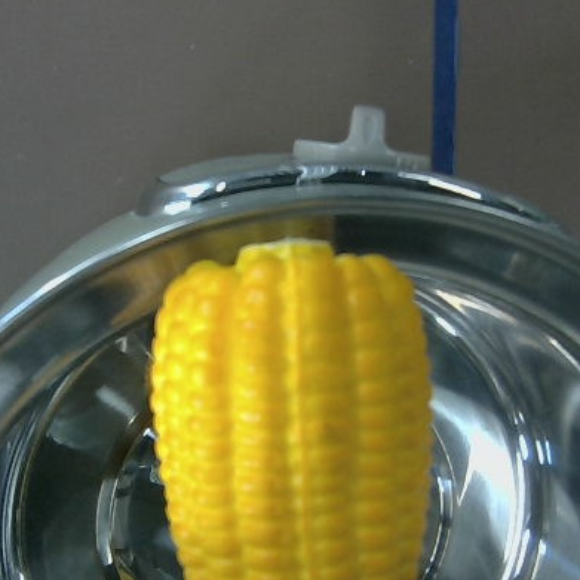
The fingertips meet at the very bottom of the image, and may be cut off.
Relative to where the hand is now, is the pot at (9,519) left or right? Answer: Left.
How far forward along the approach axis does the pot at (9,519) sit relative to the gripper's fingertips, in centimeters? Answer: 5.8 centimeters.
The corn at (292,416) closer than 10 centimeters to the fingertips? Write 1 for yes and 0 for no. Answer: 1
